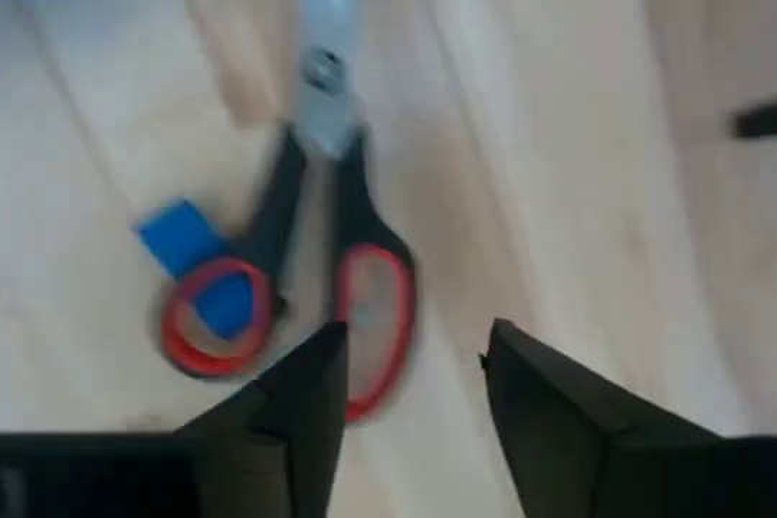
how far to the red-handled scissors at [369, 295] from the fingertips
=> 0.061 metres
